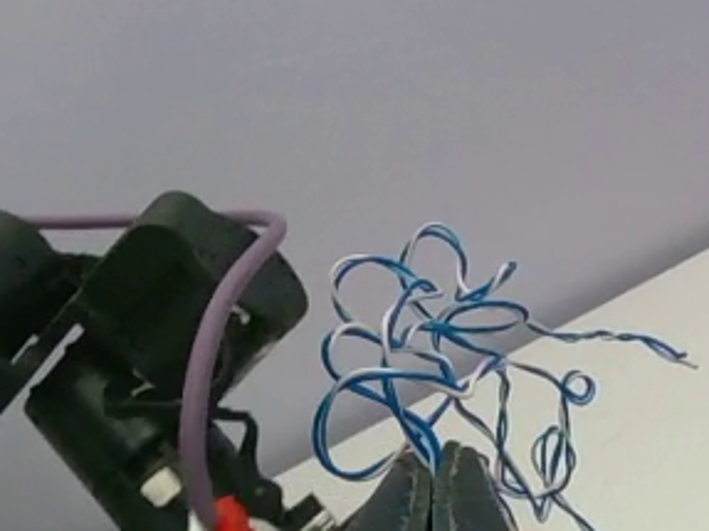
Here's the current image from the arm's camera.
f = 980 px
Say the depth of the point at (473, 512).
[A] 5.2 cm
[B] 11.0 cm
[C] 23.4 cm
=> B
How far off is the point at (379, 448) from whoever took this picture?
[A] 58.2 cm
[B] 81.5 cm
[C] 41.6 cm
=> B
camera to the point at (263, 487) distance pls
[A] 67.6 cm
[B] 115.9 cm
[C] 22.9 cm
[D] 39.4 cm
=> D
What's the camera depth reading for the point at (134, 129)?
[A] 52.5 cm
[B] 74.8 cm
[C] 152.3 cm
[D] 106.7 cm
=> B
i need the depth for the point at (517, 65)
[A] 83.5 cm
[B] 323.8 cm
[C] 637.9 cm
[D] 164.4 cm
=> A
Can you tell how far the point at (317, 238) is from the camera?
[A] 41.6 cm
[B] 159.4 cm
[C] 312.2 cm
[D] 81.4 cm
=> D
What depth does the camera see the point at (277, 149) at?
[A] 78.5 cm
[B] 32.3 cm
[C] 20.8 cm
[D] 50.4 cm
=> A
